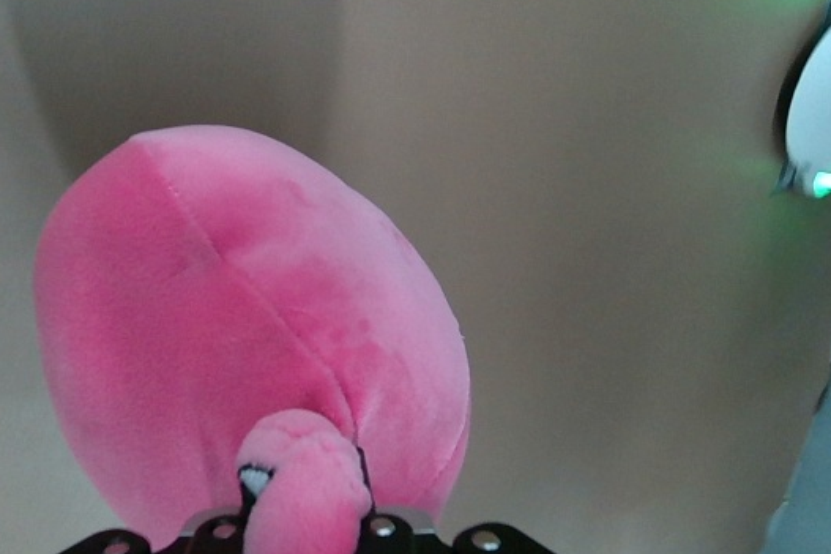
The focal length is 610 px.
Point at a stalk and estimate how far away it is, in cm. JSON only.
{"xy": [305, 507], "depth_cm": 11.0}
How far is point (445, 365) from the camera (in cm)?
16.9
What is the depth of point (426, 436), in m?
0.158
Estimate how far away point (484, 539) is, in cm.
11.1
